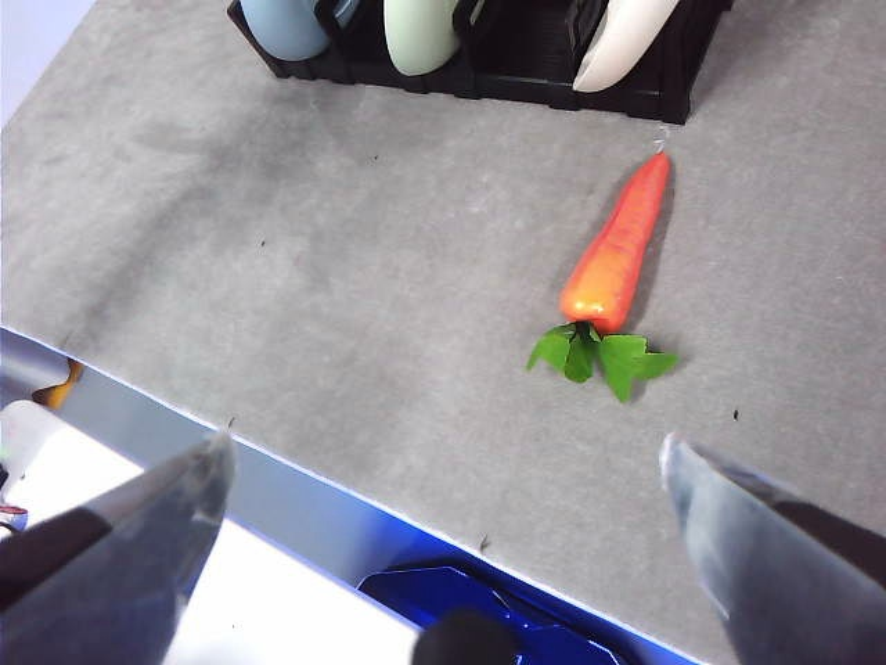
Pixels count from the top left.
How much space is there between your fingertips and the carrot at (601, 287)? Answer: Approx. 264 mm.
